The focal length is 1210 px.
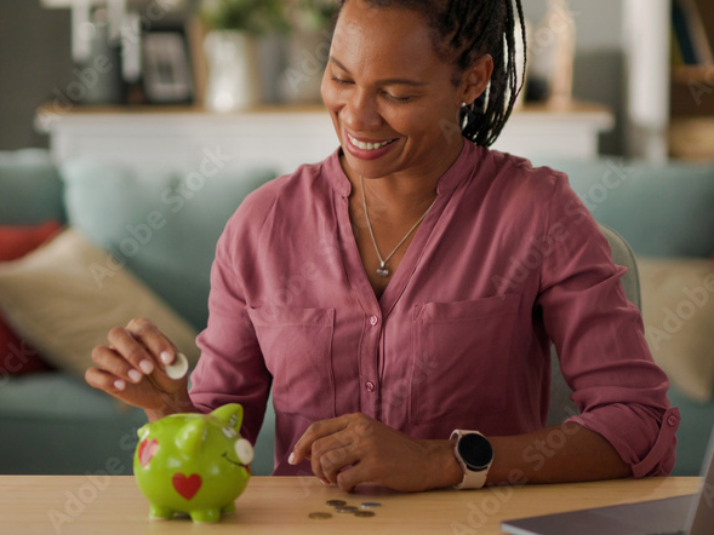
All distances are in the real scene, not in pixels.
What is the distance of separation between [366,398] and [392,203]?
23 cm

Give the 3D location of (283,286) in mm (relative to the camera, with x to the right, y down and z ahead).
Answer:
(-84, 22, 1396)

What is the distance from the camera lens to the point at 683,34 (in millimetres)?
4371

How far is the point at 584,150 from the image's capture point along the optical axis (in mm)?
4222

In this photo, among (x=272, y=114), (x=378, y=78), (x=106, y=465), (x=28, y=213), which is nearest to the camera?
(x=378, y=78)

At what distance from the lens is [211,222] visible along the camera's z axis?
3.04 m

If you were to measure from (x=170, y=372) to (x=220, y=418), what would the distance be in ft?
0.32

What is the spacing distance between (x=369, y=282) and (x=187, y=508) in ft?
1.36

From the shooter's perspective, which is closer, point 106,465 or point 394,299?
point 394,299

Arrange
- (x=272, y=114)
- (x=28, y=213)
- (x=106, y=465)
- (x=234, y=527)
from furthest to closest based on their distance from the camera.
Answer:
1. (x=272, y=114)
2. (x=28, y=213)
3. (x=106, y=465)
4. (x=234, y=527)

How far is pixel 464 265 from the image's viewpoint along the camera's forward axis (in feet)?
4.50

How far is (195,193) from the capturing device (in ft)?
10.1

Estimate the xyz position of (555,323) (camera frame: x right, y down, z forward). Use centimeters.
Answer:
(22, 6, 136)

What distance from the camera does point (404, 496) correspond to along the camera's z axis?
1.12 metres

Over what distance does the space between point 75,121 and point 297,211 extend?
2922 mm

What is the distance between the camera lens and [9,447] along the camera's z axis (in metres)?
2.65

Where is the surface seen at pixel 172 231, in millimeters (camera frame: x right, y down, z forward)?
(-455, -89, 3034)

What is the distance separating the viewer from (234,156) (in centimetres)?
424

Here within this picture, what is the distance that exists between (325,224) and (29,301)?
150 centimetres

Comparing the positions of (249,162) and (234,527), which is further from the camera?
(249,162)

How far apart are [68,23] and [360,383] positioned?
359 cm

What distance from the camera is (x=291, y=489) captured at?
3.78 ft

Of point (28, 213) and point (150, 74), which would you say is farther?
point (150, 74)
